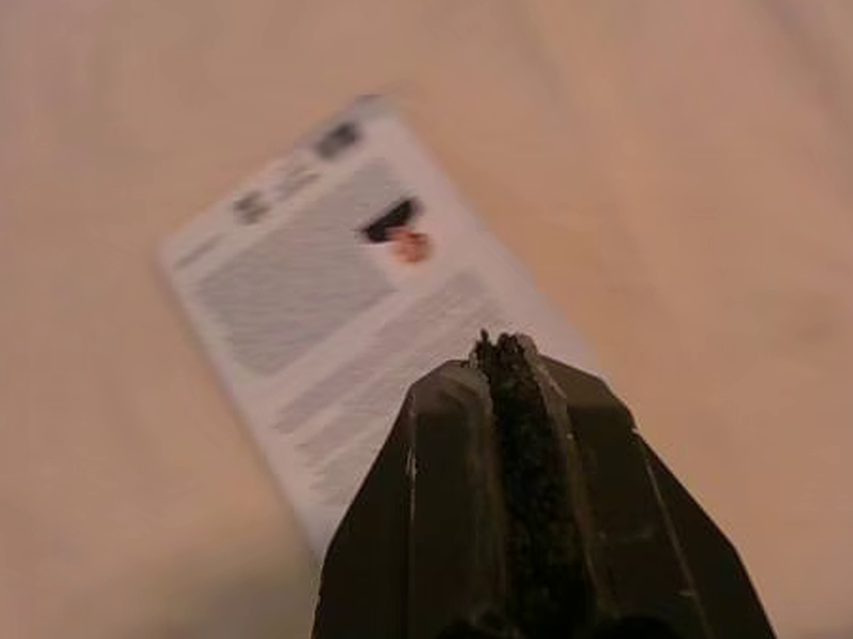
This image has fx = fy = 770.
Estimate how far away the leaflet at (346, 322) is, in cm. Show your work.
Physical span ~ 12.4 cm
Opposite edges: (234, 396), (486, 230)
Span in pixels = sqrt((486 - 234)**2 + (396 - 230)**2) = 302 px
Distance = focal length * physical span / span in pixels = 770 * 12.4 / 302 = 31.6 cm
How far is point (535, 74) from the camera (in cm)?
35.3
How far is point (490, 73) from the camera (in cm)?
35.7
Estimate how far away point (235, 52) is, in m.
0.38
